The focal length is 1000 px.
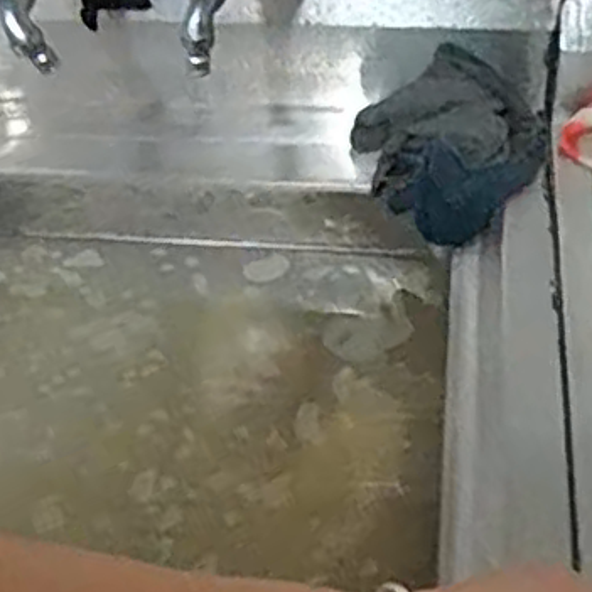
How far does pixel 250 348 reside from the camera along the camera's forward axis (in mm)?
841

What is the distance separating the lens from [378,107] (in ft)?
2.82

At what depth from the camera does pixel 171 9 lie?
2.847ft

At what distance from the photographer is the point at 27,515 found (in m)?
0.75

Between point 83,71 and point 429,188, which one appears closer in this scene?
point 429,188

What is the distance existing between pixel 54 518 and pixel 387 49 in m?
0.47

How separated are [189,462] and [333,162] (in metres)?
0.29

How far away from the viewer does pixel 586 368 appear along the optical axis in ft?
2.15

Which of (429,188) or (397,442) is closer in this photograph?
(397,442)

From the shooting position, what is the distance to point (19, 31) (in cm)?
65.5

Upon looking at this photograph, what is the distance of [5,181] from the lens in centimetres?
91.4

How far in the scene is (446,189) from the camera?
804mm

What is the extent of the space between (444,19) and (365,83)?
9.2 cm

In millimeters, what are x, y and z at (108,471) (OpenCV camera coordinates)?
(-139, 129, 758)

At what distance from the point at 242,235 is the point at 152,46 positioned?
0.19 m

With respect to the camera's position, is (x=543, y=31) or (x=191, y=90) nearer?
(x=543, y=31)

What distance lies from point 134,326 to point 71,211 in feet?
0.47

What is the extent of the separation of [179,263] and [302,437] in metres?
0.23

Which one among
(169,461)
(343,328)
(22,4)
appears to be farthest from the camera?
(343,328)

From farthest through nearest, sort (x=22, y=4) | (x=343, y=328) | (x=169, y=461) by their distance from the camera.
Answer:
(x=343, y=328), (x=169, y=461), (x=22, y=4)

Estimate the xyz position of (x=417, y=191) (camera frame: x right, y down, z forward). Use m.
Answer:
(0.099, -0.085, 0.808)

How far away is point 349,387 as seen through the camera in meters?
0.79

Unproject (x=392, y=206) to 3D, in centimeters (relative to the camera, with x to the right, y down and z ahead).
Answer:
(7.9, -7.4, 82.2)
